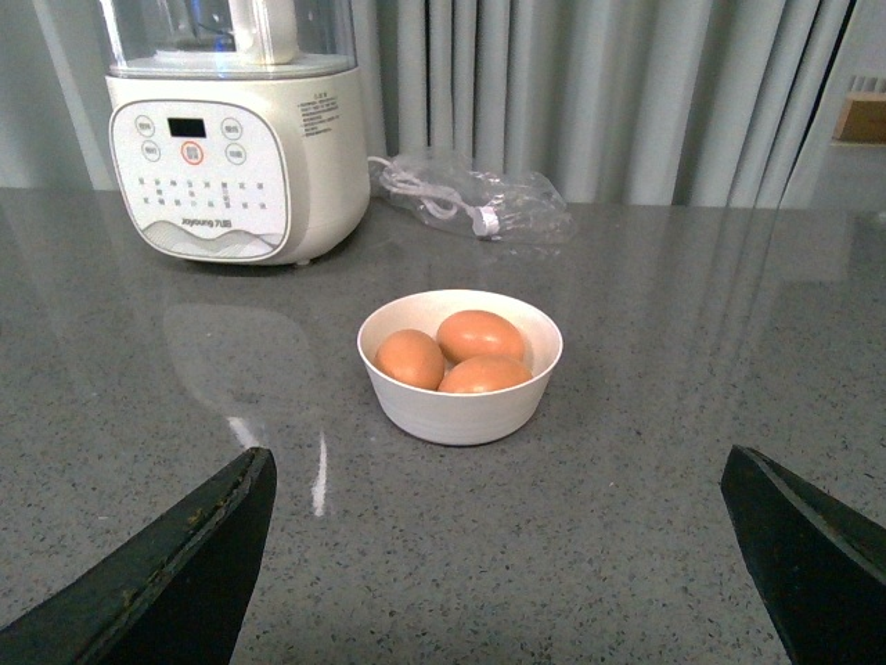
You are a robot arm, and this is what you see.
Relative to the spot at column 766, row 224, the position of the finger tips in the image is lower.
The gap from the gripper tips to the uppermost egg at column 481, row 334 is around 242 millimeters.
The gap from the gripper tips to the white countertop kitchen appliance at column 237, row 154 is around 410 millimeters.
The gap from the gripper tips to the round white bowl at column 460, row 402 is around 176 millimeters.
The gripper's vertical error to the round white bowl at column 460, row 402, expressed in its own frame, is 96 millimeters down.
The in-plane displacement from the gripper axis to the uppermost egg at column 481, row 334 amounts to 14 millimeters right and 98 millimeters down.
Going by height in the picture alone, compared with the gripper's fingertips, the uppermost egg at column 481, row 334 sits higher.
